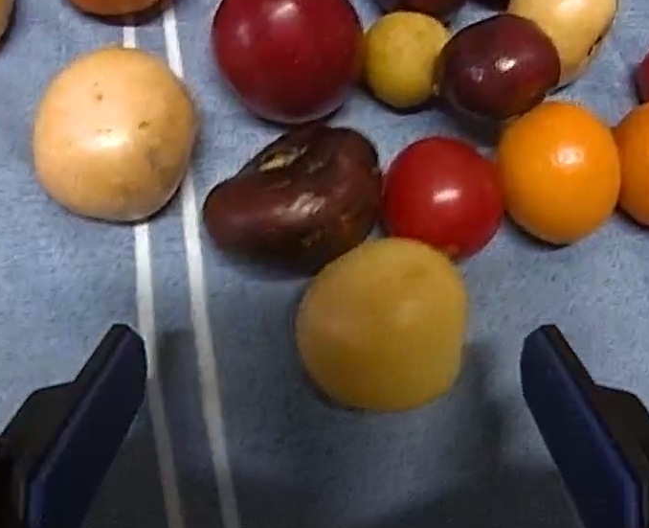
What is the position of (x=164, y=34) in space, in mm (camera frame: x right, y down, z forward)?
(-50, -69, 166)

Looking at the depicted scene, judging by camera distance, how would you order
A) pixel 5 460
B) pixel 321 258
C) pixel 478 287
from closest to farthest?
1. pixel 5 460
2. pixel 321 258
3. pixel 478 287

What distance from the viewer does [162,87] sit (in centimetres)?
13.4

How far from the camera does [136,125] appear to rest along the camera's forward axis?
12.9cm

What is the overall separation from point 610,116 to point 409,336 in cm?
11.3

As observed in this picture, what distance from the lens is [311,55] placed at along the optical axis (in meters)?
0.136

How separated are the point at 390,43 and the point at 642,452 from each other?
0.119m

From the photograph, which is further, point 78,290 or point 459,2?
point 459,2

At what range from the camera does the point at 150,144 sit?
13.1cm

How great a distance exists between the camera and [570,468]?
90 mm

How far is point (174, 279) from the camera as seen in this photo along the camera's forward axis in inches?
5.67

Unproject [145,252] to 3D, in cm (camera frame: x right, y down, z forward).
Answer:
(-4.5, -0.2, 14.5)

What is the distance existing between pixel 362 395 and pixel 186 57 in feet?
0.360

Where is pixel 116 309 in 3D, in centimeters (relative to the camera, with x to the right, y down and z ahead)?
(-5.1, 1.2, 13.9)

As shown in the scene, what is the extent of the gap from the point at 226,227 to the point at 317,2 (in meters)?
0.060

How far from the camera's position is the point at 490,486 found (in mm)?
137

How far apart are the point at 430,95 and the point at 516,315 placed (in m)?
0.065

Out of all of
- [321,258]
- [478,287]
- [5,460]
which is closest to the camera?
[5,460]

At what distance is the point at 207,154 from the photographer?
0.157m

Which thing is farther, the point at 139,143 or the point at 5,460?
the point at 139,143

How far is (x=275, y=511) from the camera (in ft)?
0.430

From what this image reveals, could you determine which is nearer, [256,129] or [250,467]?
[250,467]

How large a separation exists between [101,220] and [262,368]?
0.056 m
